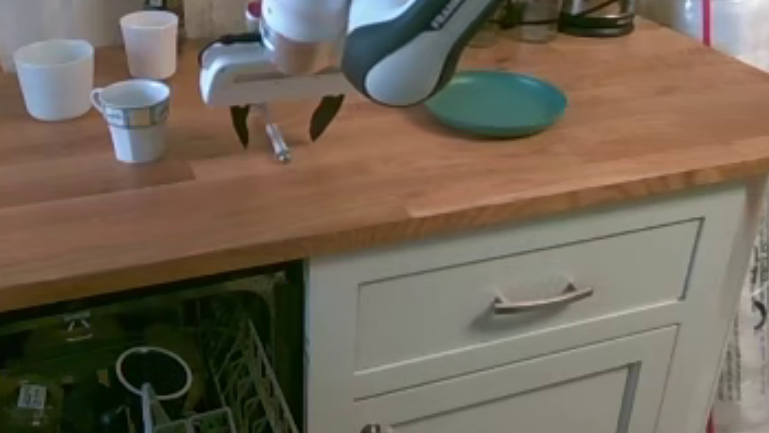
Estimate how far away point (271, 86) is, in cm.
93.8
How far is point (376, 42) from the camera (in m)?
0.741
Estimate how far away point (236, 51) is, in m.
0.899
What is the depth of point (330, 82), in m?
0.954
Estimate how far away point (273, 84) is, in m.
0.936
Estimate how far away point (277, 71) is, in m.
0.923
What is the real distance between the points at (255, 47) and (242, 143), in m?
0.162
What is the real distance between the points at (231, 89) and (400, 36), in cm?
25.3
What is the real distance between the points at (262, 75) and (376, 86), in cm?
19.5
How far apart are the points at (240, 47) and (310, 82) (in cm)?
9.5
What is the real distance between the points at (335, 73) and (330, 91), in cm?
2.8
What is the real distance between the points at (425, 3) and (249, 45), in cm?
24.5
